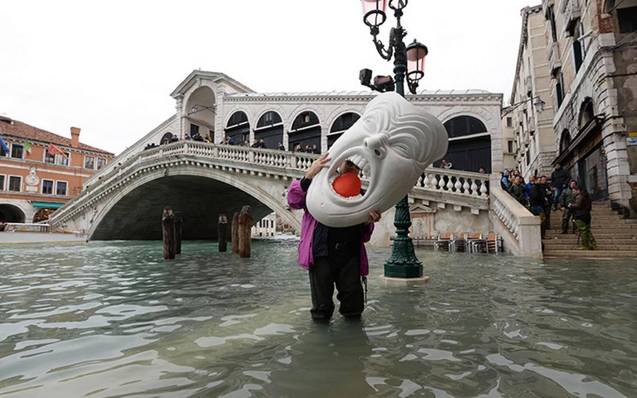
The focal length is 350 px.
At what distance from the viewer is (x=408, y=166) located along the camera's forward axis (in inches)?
103

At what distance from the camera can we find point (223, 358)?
7.37ft

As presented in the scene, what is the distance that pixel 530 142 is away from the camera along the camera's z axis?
2330 cm

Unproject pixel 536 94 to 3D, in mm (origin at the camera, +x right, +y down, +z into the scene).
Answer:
(13979, -6729, 22219)

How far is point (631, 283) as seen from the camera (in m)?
4.67

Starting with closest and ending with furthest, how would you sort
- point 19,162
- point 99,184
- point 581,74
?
point 581,74 < point 99,184 < point 19,162

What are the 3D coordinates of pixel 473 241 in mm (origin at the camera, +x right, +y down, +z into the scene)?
(4135, 1144, 9258)

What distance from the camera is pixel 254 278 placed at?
19.3 ft

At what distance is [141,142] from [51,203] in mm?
12710

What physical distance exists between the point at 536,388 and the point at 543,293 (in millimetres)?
2861

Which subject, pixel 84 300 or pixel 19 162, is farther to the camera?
pixel 19 162

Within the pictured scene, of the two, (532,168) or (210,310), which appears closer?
(210,310)

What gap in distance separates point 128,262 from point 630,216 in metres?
14.6

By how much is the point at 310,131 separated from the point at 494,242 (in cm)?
1263

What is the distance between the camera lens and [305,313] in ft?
10.9

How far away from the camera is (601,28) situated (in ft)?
39.5

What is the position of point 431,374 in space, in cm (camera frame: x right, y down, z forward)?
(65, 100, 197)

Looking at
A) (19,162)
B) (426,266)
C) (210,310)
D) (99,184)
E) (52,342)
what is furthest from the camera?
(19,162)

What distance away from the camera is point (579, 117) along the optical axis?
14.2 m

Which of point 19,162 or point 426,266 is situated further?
point 19,162

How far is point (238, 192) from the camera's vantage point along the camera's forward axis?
21.3 meters

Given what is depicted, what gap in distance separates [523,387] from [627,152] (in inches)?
509

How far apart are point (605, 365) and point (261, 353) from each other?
83.3 inches
